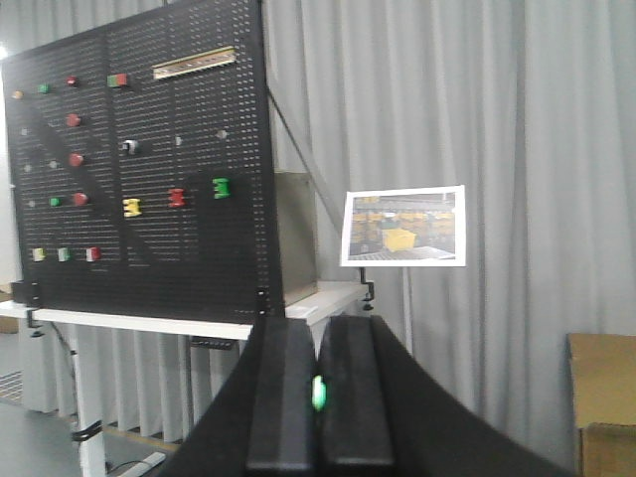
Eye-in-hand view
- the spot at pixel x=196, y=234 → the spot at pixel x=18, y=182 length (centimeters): 70.3
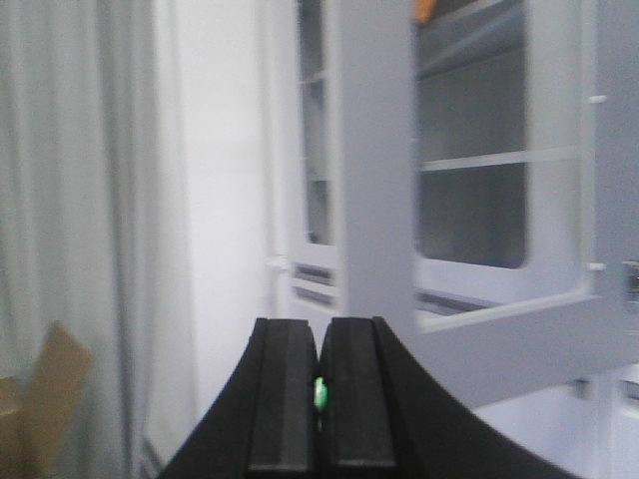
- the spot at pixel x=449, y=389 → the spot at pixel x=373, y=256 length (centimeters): 14.9
